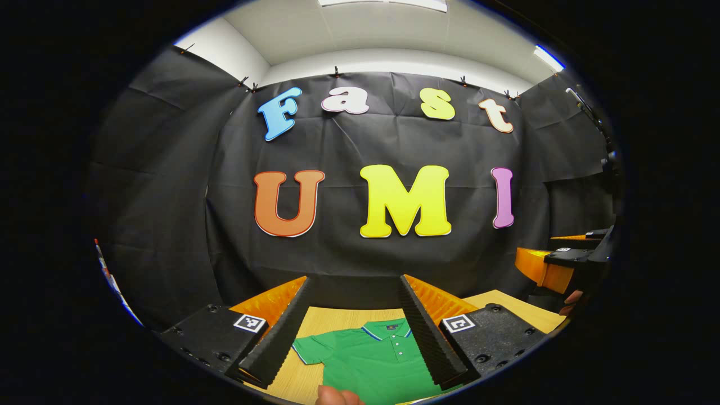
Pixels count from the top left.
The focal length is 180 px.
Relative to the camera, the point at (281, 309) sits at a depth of 8.7 cm.
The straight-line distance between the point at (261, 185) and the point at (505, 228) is 110.7 cm.
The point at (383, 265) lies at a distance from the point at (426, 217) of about 25.5 cm.
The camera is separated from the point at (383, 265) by 60.9 cm.
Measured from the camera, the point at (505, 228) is 60.2 cm away.
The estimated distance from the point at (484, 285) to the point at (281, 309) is 87.4 cm.
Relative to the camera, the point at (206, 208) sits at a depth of 63.8 cm.
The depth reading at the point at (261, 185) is 70.1 cm.
